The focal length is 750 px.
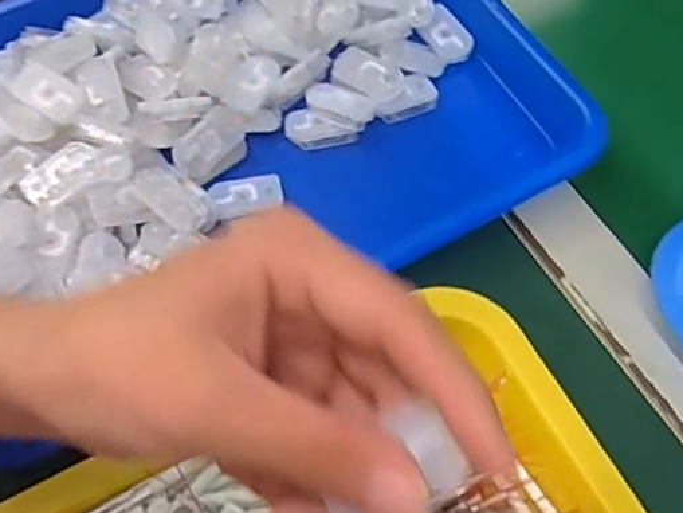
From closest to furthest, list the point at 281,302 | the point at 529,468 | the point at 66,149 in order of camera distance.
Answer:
the point at 281,302 < the point at 529,468 < the point at 66,149

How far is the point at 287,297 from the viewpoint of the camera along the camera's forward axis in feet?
0.604

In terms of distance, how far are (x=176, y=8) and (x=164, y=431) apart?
1.007ft

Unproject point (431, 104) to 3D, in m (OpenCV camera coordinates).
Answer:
(0.049, -0.083, 0.405)

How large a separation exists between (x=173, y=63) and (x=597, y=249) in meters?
0.238

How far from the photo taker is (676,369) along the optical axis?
0.347 metres

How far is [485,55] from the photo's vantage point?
41.8 centimetres

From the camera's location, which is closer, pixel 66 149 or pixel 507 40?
pixel 66 149

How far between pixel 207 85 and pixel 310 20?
2.76 inches

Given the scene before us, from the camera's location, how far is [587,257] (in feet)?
1.230

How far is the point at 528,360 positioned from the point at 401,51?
0.186m

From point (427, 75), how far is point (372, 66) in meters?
0.033

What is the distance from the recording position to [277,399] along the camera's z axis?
0.575 ft

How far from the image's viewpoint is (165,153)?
0.368 m

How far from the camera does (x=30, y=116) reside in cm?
36.1

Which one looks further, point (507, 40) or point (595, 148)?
point (507, 40)

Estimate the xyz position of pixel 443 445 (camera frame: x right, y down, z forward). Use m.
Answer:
(0.024, 0.044, 0.182)

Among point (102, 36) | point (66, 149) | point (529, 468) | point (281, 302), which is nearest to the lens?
point (281, 302)

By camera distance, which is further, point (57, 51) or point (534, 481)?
point (57, 51)

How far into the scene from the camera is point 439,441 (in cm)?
18.2

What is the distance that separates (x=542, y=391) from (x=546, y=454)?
0.025 m

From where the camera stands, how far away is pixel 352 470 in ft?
0.560

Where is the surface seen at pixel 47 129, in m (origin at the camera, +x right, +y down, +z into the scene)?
(-0.143, -0.062, 0.362)
